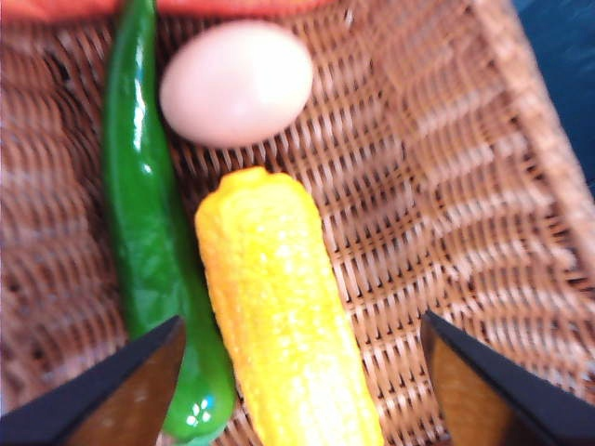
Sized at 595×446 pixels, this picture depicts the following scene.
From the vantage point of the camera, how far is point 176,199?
0.165 m

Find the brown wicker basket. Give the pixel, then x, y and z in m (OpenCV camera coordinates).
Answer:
(446, 231), at (0.067, 0.004, 0.199)

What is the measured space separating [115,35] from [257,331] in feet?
0.401

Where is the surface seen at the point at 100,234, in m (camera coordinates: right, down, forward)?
(-0.079, 0.004, 0.164)

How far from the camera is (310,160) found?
0.200m

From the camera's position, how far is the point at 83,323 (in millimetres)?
145

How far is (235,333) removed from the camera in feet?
0.487

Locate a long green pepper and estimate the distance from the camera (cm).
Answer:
(139, 214), 15.7 cm

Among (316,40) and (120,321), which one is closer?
(120,321)

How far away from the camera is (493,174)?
0.174 m

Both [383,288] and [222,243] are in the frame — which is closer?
[222,243]

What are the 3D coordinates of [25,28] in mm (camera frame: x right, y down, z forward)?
(-108, -76, 163)

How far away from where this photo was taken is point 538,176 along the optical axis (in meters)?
0.160

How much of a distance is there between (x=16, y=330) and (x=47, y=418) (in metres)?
0.069

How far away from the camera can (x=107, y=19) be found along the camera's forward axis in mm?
175

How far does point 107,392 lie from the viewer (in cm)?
8.3

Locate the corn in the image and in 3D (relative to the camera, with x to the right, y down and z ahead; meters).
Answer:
(279,325), at (-0.008, 0.035, 0.143)

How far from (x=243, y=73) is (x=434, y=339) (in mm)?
116

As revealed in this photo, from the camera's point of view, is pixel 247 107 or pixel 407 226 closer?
pixel 247 107
